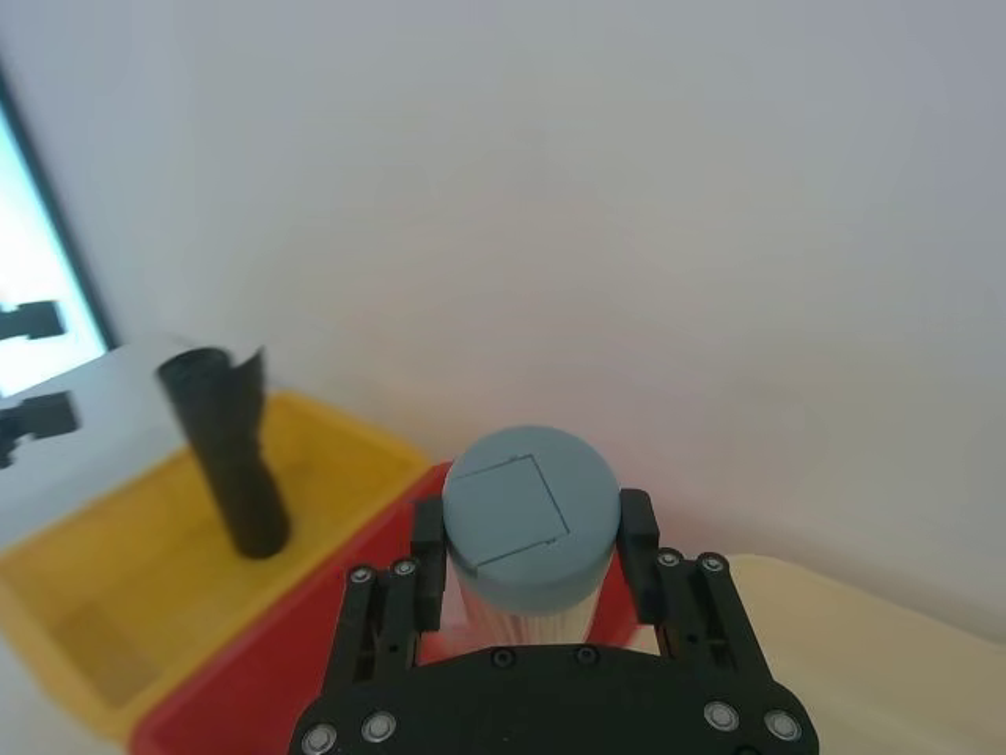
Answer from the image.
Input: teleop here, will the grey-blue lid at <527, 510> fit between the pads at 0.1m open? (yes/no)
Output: yes
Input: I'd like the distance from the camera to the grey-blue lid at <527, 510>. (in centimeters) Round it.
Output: approx. 16cm
